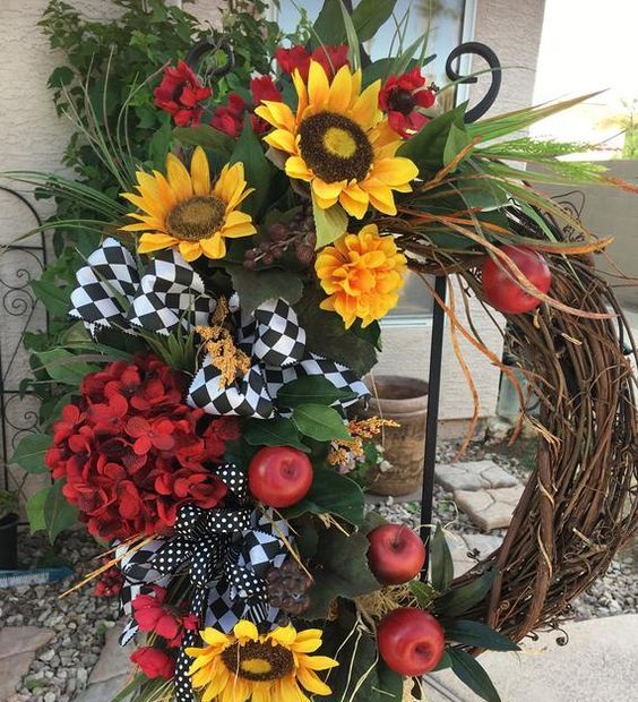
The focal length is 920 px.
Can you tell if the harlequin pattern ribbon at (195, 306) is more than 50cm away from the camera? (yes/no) Yes.
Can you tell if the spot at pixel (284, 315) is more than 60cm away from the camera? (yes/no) Yes.
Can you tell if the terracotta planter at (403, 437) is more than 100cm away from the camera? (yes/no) Yes.
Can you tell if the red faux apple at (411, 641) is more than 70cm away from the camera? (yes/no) Yes.
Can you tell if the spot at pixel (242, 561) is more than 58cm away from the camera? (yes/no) Yes.
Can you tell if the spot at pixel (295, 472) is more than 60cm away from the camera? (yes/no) Yes.
